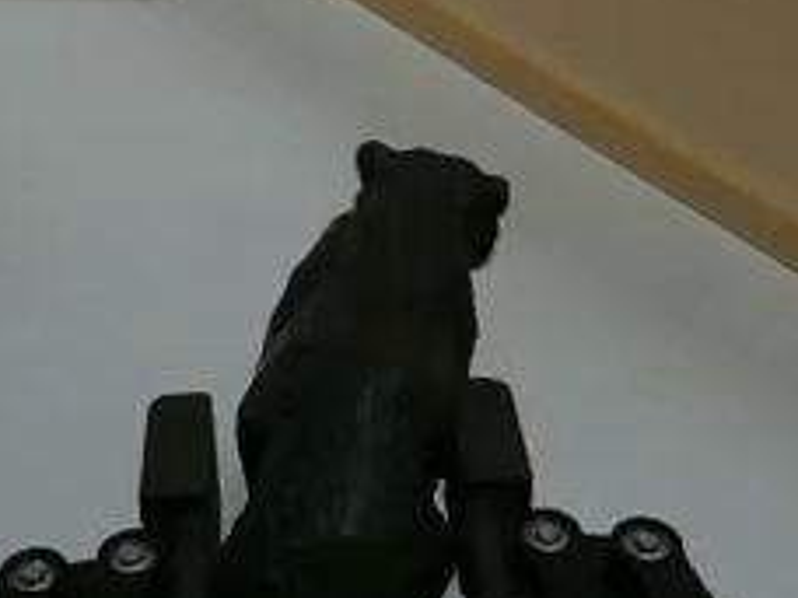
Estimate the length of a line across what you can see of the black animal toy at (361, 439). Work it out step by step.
Real size ≈ 2.5 cm
Endpoints: (240, 421), (451, 454)
Apparent size = √((451 − 240)² + (454 − 421)²) = 214 px
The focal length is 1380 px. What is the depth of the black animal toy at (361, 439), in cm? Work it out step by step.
Distance = focal length × real size ÷ apparent size = 1380 × 2.5 ÷ 214 = 16.1 cm
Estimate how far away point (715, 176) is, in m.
0.243
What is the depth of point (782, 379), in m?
0.225
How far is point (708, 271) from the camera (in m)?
0.239
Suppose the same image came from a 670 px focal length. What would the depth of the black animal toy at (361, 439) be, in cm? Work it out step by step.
Distance = focal length × real size ÷ apparent size = 670 × 2.5 ÷ 214 = 7.8 cm
